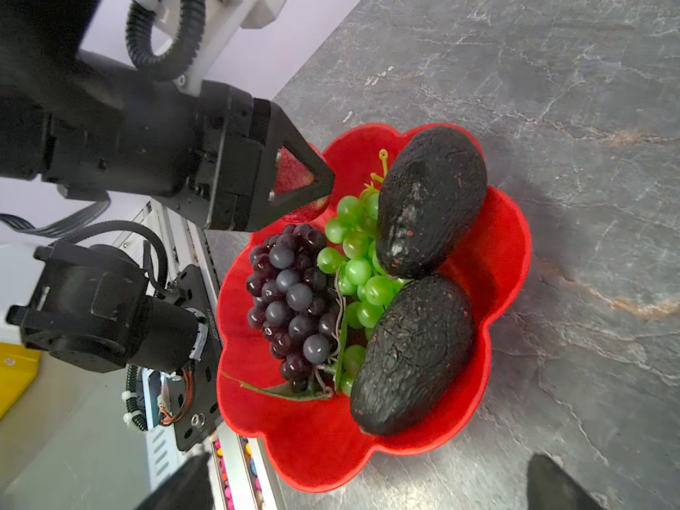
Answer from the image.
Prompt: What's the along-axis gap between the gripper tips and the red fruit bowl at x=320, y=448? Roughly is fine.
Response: 10 centimetres forward.

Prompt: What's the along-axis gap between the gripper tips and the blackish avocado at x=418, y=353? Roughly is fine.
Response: 9 centimetres forward.

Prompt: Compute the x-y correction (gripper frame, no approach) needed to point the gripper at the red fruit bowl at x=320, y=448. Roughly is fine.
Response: 3 centimetres left; 12 centimetres down.

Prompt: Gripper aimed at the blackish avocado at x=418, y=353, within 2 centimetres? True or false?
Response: False.

